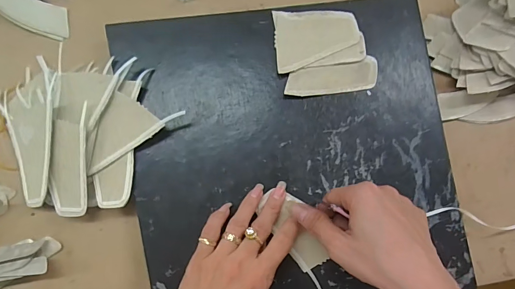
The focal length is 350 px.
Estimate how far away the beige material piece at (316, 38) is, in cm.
33.6
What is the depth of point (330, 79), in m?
0.33
